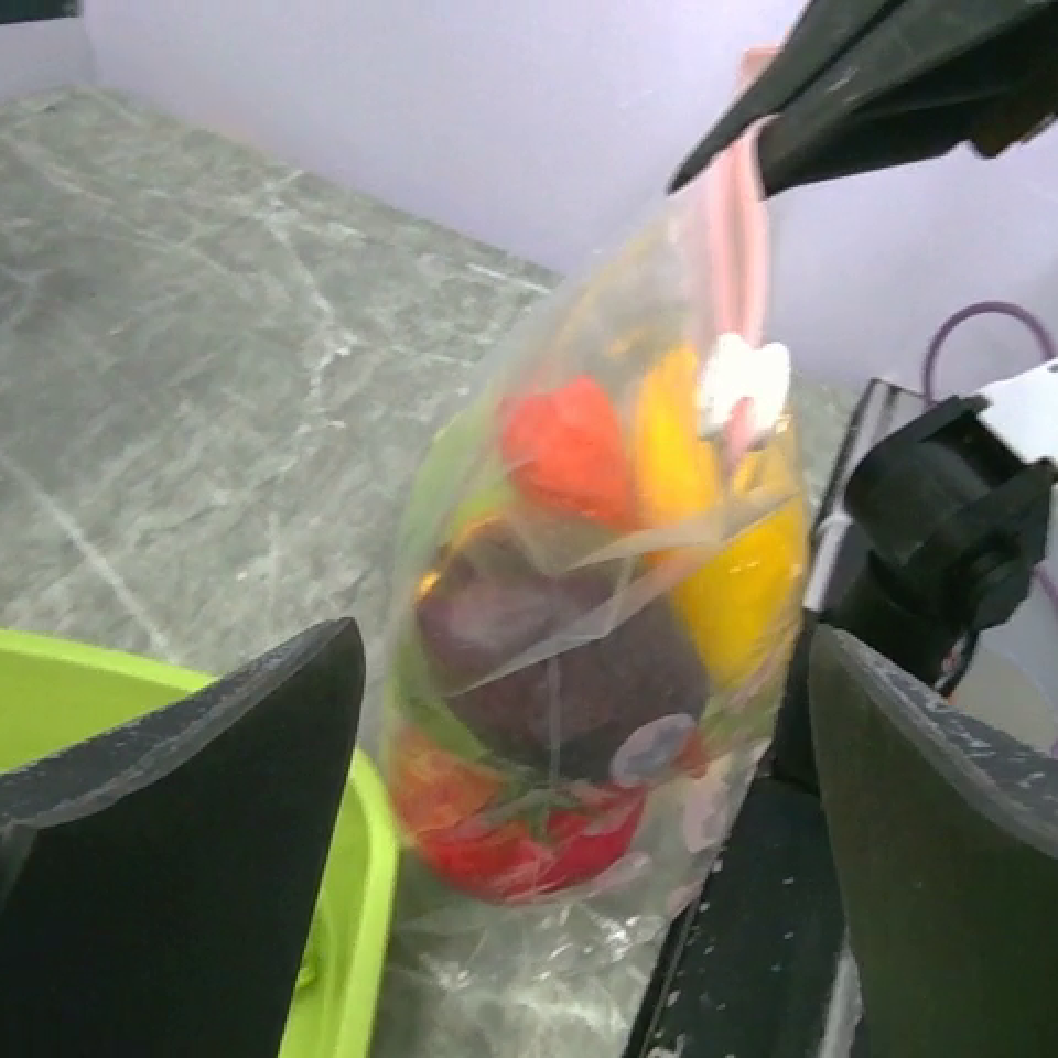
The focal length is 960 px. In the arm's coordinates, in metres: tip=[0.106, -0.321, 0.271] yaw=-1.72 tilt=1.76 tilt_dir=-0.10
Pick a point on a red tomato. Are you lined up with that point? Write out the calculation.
Red tomato: at (541, 834)
Where the gripper would land if lowered vertically: below the picture
Error right in the picture ≈ 0.013 m
Error up in the picture ≈ 0.058 m
Picture right, in the arm's axes = (cos(yaw), sin(yaw)) = (cos(-1.72), sin(-1.72)) = (-0.149, -0.989)
Picture up, in the arm's axes = (-sin(yaw), cos(yaw)) = (0.989, -0.149)
Move = error right · picture right + error up · picture up = 0.013 · (-0.149, -0.989) + 0.058 · (0.989, -0.149) = (0.055, -0.021) m
Target = tip + move = (0.106, -0.321) + (0.055, -0.021) = (0.161, -0.342) m
Distance to move = √(0.055² + (-0.021)²) = 0.059 m
Lined up (within 0.02 m)? 0.059 ≥ 0.02, so no
